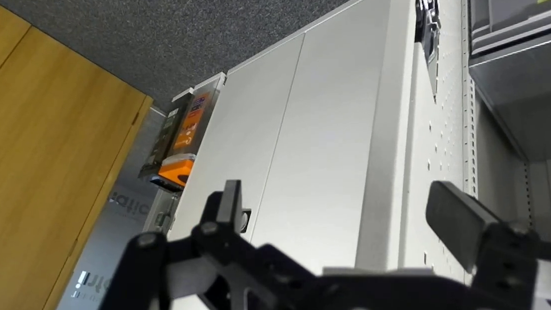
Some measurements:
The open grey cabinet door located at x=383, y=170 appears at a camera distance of 19.5 cm.
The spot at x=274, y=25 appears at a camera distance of 170.8 cm.
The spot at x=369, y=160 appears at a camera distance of 20.2 cm.
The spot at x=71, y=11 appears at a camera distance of 197.1 cm.
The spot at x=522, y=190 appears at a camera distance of 124.2 cm.
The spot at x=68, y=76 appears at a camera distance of 229.5 cm.
